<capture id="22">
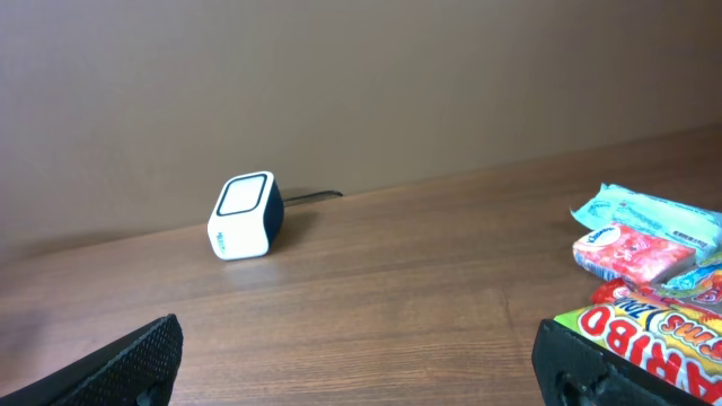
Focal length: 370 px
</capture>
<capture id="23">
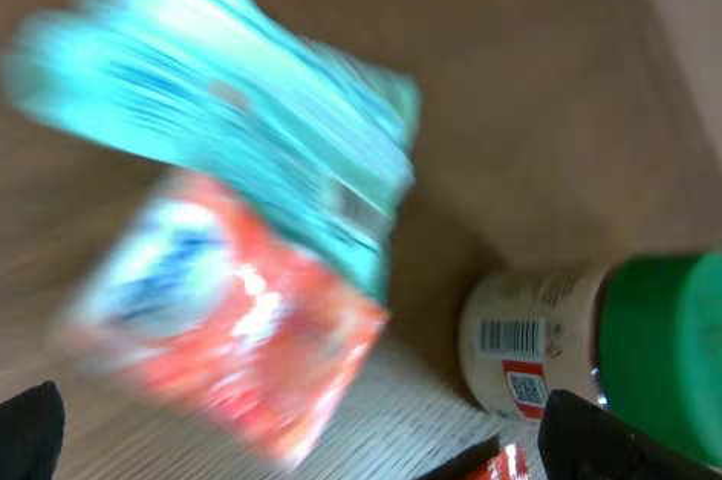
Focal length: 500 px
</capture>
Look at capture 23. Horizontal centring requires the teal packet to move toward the right.
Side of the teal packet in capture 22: right.
